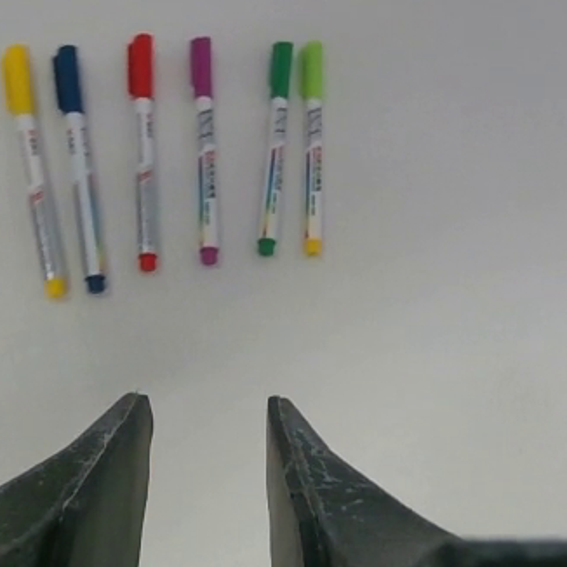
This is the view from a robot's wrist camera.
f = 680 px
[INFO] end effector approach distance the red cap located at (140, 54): 0.28 m
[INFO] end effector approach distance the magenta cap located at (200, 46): 0.30 m
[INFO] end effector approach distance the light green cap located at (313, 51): 0.33 m
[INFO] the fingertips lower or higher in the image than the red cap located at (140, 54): lower
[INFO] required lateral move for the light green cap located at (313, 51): right
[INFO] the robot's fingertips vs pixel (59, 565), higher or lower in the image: higher
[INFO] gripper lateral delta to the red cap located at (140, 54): 0.06 m to the left
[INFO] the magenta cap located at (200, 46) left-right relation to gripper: left
